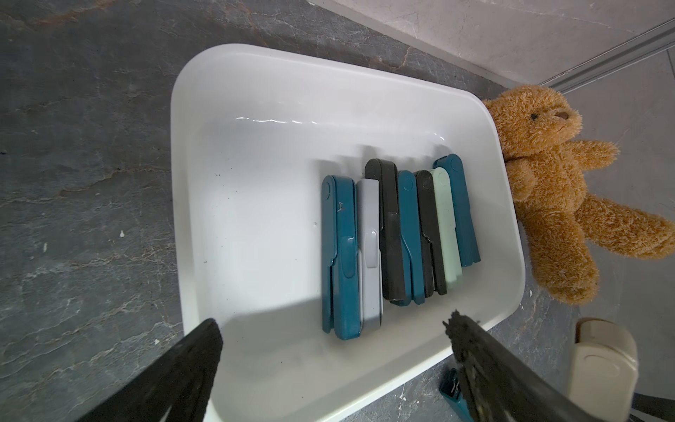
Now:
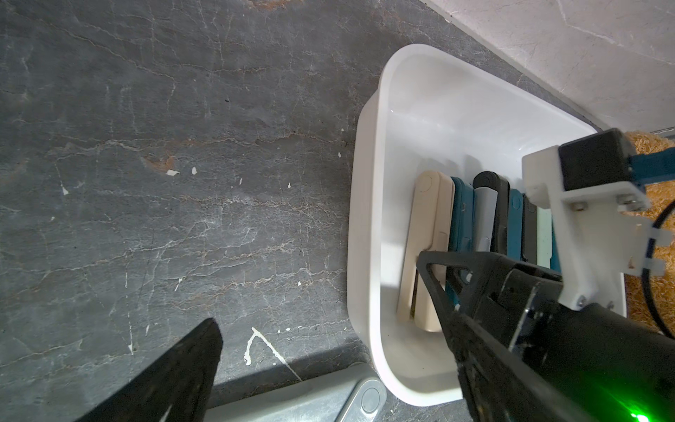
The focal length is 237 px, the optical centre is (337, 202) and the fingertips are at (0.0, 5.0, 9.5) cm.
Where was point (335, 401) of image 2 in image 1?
out of view
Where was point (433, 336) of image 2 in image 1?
[352, 340]
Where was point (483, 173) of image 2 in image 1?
[369, 162]
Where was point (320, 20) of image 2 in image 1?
[134, 28]
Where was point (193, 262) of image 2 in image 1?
out of view
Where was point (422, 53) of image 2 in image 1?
[230, 56]
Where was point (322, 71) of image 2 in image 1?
[149, 89]
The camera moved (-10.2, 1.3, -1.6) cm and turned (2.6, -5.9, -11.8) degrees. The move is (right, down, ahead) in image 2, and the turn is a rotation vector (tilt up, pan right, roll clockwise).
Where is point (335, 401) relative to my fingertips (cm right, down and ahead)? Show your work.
Match in image 1: out of view, so can't triangulate
Estimated depth: about 18.9 cm
Right of the camera: about -0.1 cm
Down from the camera: about 15.0 cm
Offset = (right, down, depth) - fingertips = (-0.1, 15.0, 18.9) - (0.0, 5.0, 9.5) = (-0.1, 10.0, 9.4) cm
Would closing now pinch that exact spot? no
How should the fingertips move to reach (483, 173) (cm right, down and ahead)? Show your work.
Match in image 1: (369, 162)
Lens distortion: small
With the camera's turn undone = (369, 162) rotated by (-2.6, 5.9, 11.8) degrees = (400, 182)
Shift in x = 400 - 483 = -83 px
Pixels from centre = 400 - 337 = 63 px
Depth = (focal length * move right - pixels from centre * move ahead) / shift = (237 * (-10.2) - 63 * (-1.6)) / (-83) = (-2417.4 - (-100.8)) / (-83) = -2316.6 / (-83) = 27.9 cm
Right of the camera: about 17.2 cm
Down from the camera: about -3.2 cm
Offset = (right, down, depth) - fingertips = (17.2, -3.2, 27.9) - (0.0, 5.0, 9.5) = (17.2, -8.2, 18.4) cm
Would closing now pinch that exact spot? no
